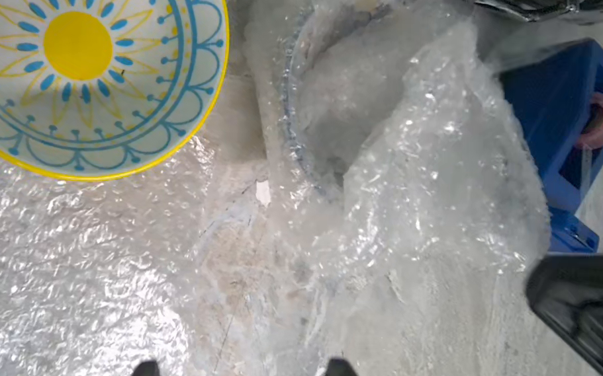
Find a crumpled wrap and give the pixel.
=> (406, 143)
For this image, determine the depth of point (325, 169).
=> approximately 23.1 centimetres
Tell me how far into the scene the pale bowl near (65, 13) sits, measured from the camera.
=> approximately 19.3 centimetres
Taking depth into account, what's the distance between point (80, 172) and point (325, 228)?
=> approximately 11.5 centimetres
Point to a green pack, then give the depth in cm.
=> not in the image
